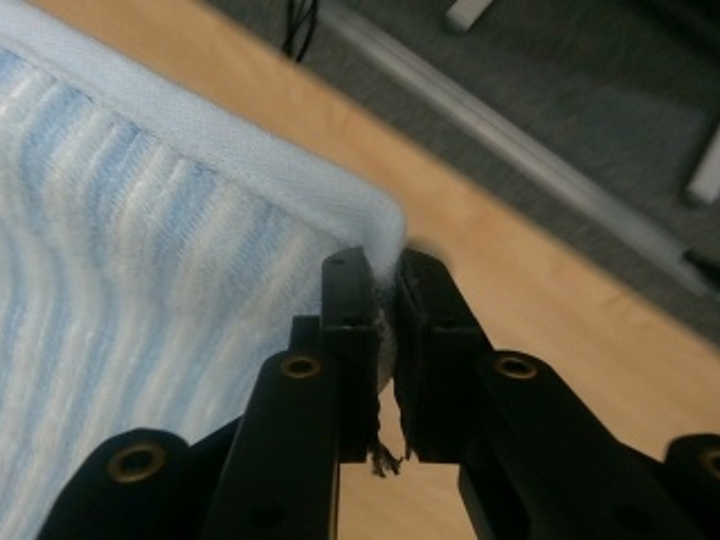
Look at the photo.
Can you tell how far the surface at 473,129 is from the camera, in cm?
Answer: It's roughly 119.9 centimetres from the lens.
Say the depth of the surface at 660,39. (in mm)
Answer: 1453 millimetres.
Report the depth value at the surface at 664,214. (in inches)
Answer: It's 49.5 inches away.
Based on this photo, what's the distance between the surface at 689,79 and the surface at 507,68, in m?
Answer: I'd say 0.567 metres.
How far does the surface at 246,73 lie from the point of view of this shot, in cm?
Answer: Maybe 37.0 centimetres.
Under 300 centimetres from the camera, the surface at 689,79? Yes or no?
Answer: yes
